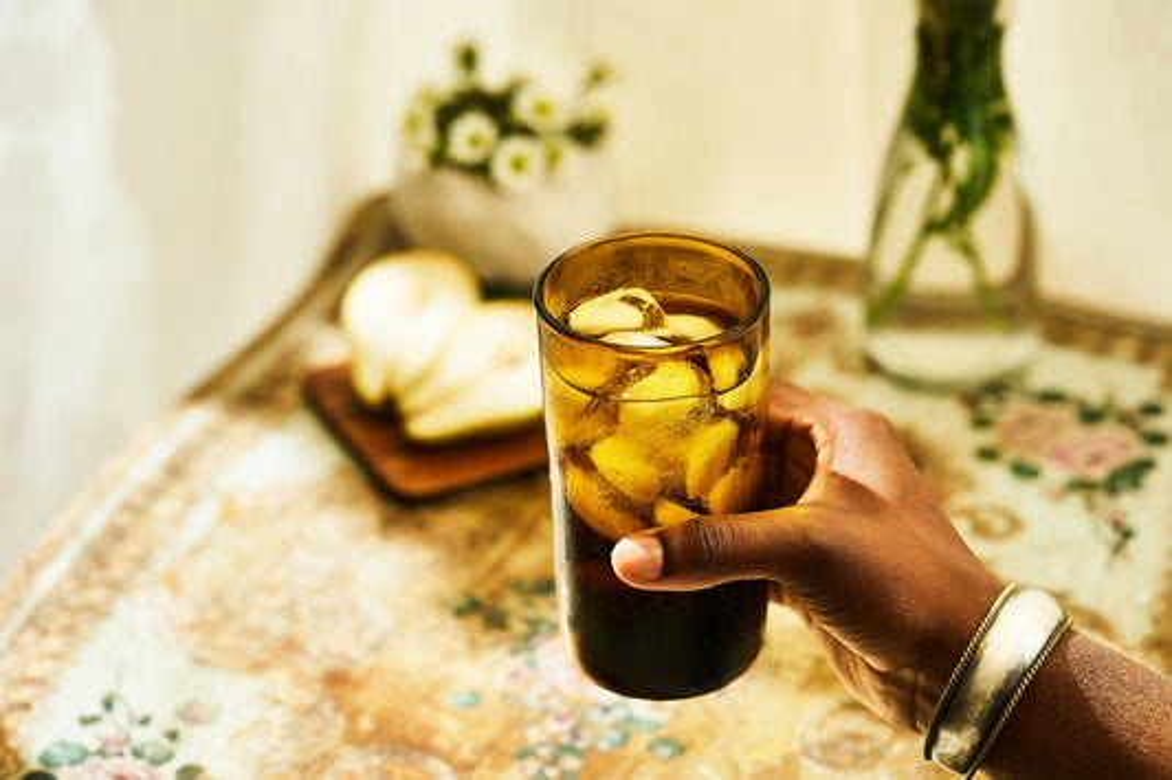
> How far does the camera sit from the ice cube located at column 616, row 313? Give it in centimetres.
62.2 cm
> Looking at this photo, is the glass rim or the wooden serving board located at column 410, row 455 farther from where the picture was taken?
the wooden serving board
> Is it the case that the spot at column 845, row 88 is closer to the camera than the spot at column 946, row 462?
no
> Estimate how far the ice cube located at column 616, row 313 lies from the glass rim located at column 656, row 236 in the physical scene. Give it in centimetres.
3.7 cm
